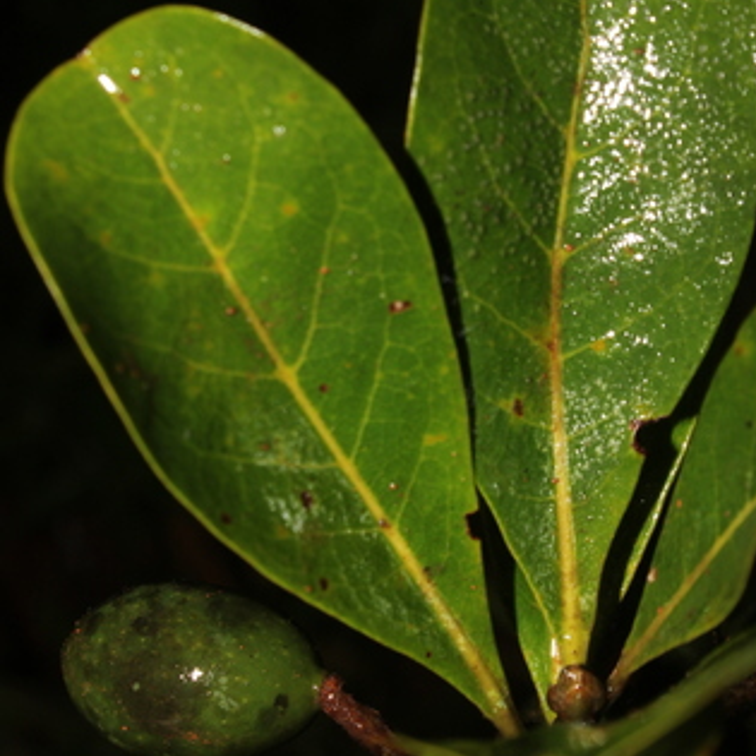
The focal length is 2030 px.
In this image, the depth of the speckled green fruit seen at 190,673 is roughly 7.2 inches.
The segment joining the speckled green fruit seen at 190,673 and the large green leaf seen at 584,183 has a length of 2.4 inches.
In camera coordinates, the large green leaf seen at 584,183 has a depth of 7.9 inches.
